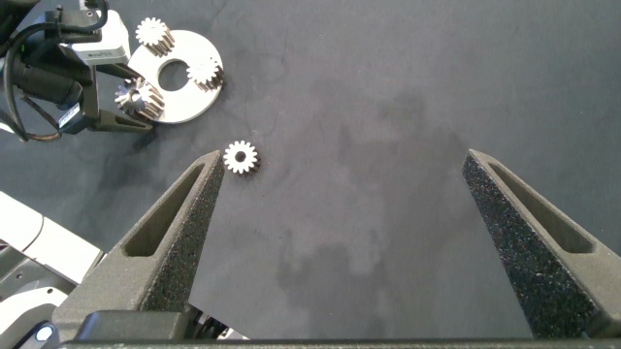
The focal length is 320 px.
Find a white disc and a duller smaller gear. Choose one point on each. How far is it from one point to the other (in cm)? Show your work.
White disc: pixel (188, 101), depth ~ 43.2 cm
Duller smaller gear: pixel (139, 101), depth ~ 39.8 cm
Gap across the image ~ 5.0 cm
Depth gap = 43.2 - 39.8 = 3.4 cm
Distance = sqrt(gap across the image**2 + depth gap**2) = sqrt(5.0**2 + 3.4**2) = 6.0 cm
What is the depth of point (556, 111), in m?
0.414
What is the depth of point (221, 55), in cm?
44.9
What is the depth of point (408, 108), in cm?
42.3
